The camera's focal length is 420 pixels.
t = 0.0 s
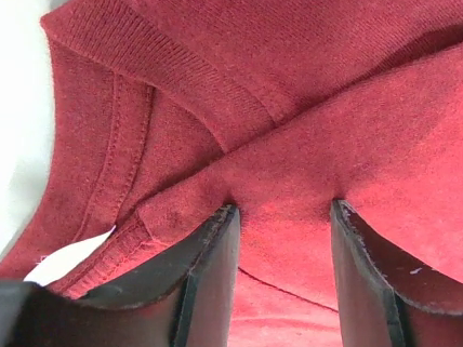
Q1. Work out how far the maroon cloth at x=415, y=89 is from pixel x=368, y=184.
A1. 3.8 centimetres

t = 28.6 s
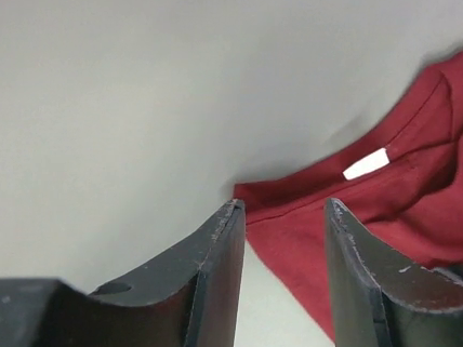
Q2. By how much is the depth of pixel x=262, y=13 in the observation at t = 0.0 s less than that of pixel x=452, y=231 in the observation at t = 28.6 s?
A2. 20.4 centimetres

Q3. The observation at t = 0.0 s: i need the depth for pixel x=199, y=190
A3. 14.0 centimetres

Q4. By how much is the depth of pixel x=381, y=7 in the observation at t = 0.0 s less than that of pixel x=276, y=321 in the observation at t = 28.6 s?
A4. 22.7 centimetres

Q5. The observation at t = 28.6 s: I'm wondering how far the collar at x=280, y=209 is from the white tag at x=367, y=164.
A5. 6.9 centimetres

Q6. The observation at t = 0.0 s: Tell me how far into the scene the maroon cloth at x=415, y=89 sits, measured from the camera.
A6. 11.2 centimetres

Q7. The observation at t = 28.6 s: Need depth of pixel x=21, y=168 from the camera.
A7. 28.9 centimetres

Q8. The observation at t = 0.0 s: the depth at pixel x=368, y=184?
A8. 13.8 centimetres

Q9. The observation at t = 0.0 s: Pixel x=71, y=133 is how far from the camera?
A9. 12.8 centimetres

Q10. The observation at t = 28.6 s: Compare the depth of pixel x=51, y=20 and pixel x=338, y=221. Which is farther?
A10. pixel x=51, y=20

